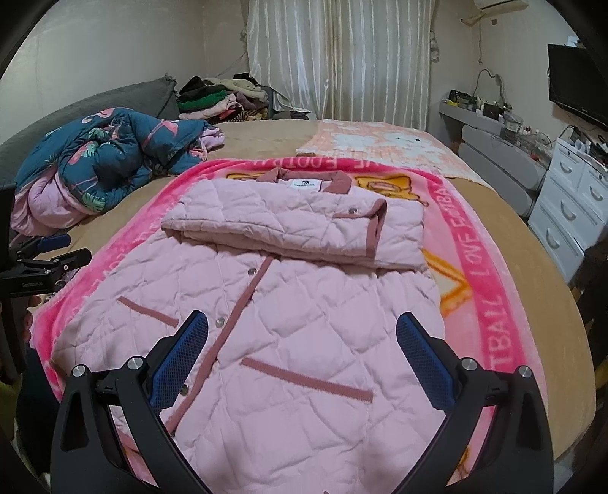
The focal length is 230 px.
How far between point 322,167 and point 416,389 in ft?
2.094

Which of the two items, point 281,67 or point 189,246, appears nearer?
point 189,246

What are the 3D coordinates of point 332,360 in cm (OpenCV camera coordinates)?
(3.3, 11.9, 23.0)

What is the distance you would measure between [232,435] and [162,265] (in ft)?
1.026

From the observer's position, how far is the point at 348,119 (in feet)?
7.931

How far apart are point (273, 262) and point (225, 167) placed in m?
0.537

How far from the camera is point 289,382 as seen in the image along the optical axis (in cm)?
20.8

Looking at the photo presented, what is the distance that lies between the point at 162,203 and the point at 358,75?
2551mm

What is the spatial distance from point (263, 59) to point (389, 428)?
3.094 meters

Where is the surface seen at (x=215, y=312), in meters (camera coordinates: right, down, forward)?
(-0.114, 0.083, 0.285)

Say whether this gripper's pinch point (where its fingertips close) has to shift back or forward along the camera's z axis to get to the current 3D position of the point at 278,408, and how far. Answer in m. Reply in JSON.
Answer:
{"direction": "forward", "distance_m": 0.054}

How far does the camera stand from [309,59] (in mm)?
2003

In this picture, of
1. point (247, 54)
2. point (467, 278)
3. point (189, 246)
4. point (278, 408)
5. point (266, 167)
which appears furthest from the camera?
point (247, 54)

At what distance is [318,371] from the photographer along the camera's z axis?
219mm

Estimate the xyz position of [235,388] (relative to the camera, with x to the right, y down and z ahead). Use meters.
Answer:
(-0.067, 0.142, 0.200)

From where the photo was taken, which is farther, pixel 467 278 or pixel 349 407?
pixel 467 278

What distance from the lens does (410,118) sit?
7.364 ft

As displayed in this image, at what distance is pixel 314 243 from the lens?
34.3cm

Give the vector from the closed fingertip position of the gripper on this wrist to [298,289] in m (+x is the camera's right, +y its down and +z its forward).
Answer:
(-0.006, 0.018, 0.186)

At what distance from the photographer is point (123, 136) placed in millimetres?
667

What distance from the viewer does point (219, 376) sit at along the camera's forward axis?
21.4 cm

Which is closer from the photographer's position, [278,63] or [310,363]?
[310,363]

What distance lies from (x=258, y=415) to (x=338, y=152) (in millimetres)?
903

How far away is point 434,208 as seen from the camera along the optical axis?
51.3cm

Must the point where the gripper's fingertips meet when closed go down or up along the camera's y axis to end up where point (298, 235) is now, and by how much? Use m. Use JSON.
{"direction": "up", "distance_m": 0.057}

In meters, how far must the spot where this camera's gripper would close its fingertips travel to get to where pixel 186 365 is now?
0.070

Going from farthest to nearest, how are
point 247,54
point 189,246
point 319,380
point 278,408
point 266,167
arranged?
point 247,54 > point 266,167 > point 189,246 > point 319,380 > point 278,408
